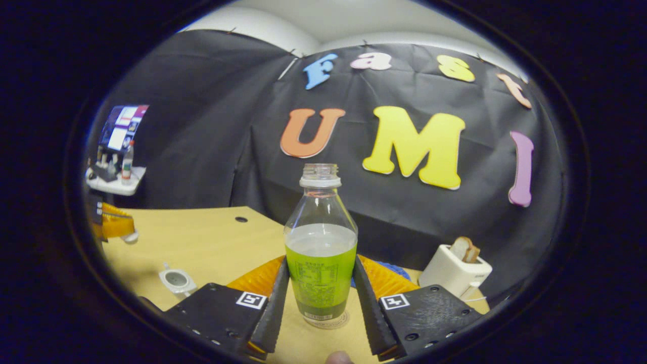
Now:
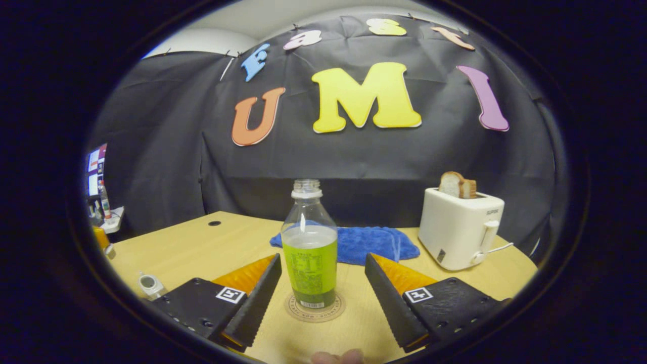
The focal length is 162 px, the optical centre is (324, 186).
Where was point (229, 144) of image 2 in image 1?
[276, 148]
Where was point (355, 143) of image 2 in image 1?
[396, 190]
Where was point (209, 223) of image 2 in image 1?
[235, 218]
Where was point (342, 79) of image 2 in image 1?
[403, 122]
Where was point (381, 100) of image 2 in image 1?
[432, 155]
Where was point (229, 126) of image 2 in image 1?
[279, 130]
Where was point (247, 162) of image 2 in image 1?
[289, 173]
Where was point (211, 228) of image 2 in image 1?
[236, 224]
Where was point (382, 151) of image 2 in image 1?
[417, 203]
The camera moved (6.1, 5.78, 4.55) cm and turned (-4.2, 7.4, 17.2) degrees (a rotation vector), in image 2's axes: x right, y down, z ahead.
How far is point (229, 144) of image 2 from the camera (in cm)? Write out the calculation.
In image 1: (276, 148)
Lens distortion: too large to triangulate
Depth ≈ 64.1 cm
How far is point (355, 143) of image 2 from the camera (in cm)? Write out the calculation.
In image 1: (396, 190)
Lens distortion: too large to triangulate
Depth ≈ 43.1 cm
